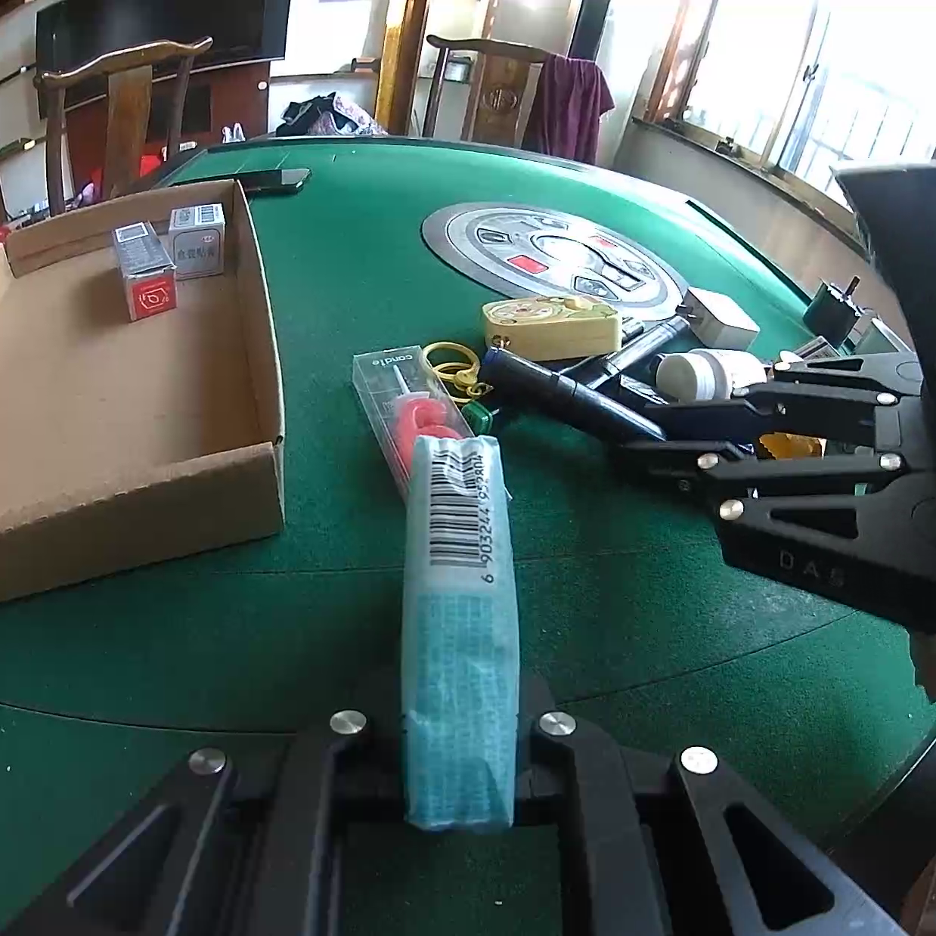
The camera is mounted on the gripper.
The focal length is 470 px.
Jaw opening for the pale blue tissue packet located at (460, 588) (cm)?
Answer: 2.0 centimeters
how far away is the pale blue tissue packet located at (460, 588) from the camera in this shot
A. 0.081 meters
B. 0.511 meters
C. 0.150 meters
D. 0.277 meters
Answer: A. 0.081 meters
